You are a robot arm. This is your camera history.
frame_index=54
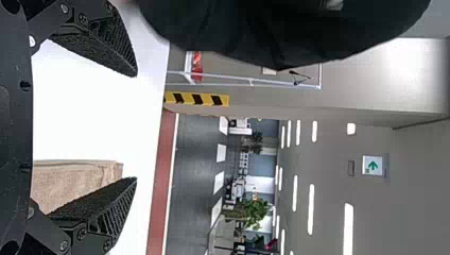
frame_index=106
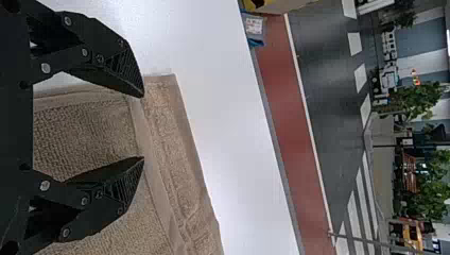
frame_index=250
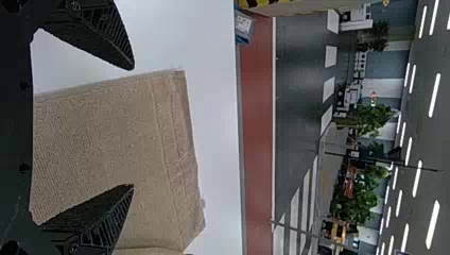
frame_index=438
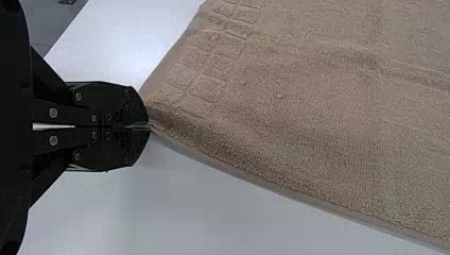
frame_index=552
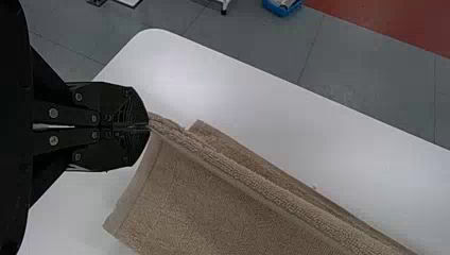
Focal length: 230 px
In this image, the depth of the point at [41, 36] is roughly 5ft.
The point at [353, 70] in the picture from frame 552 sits 5ft from the camera.
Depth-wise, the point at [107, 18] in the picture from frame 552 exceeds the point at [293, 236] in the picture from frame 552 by 4ft.
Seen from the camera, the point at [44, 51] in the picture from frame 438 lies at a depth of 5ft.
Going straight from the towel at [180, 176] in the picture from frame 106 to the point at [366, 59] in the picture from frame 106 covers 29ft.
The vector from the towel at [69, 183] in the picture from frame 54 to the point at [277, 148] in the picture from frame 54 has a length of 37ft.
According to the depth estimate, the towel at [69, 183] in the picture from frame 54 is 1ft from the camera.
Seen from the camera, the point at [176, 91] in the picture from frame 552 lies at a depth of 1ft.
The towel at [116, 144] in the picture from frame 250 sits 1ft from the camera.
